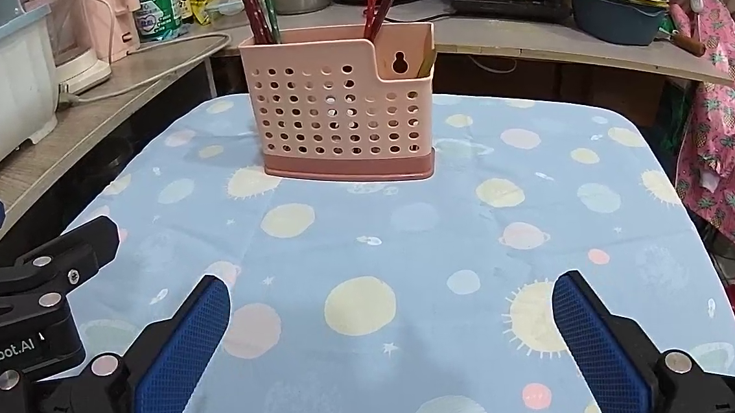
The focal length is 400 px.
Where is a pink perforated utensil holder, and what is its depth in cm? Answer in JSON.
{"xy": [341, 108], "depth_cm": 37.4}
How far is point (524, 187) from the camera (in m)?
0.388
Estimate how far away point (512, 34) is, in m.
0.756
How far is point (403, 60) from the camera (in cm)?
40.7
